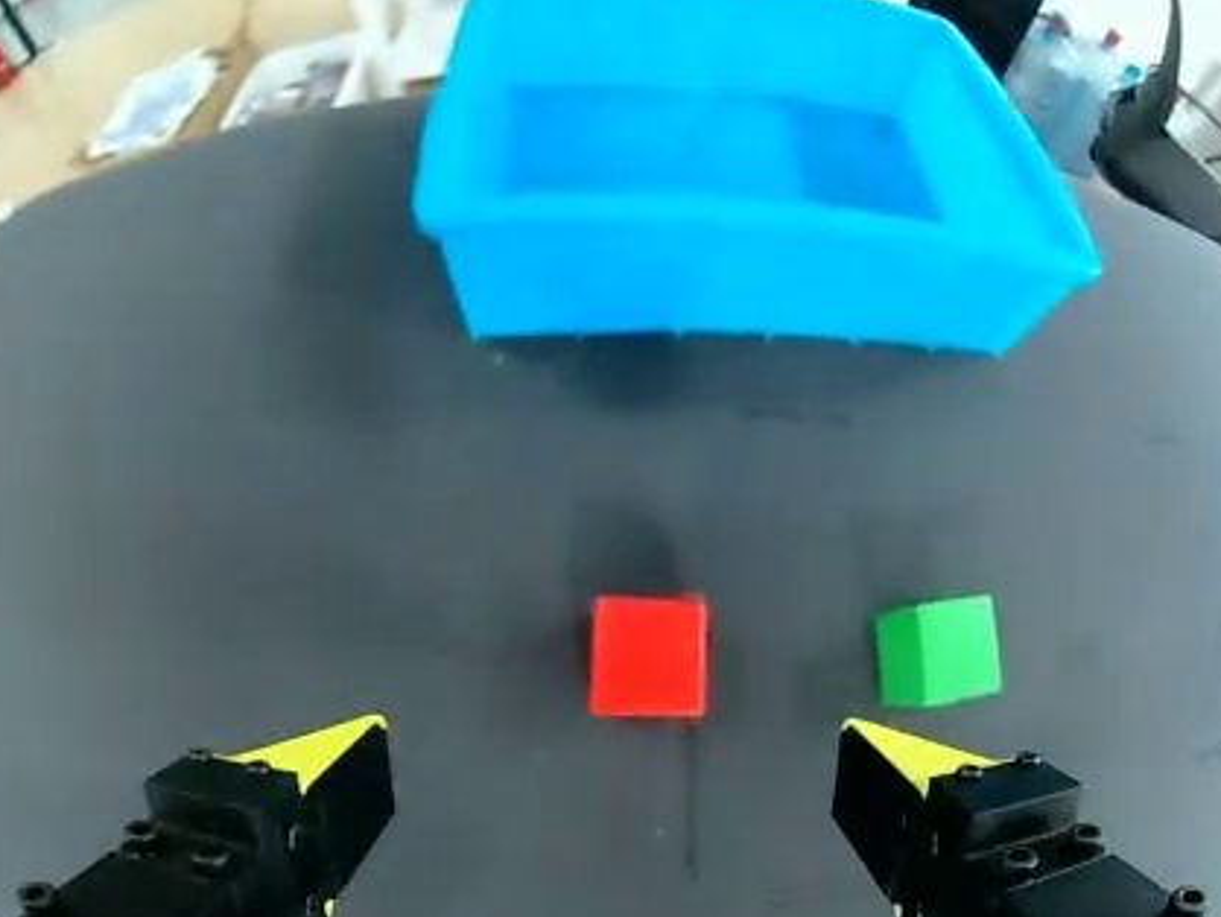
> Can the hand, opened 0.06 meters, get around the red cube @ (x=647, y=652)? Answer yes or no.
Yes
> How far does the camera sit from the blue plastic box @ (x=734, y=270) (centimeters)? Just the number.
18
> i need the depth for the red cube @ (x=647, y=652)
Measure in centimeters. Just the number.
16
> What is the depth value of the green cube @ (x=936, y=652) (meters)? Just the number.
0.16
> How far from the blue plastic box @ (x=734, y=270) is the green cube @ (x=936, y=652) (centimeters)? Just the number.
13
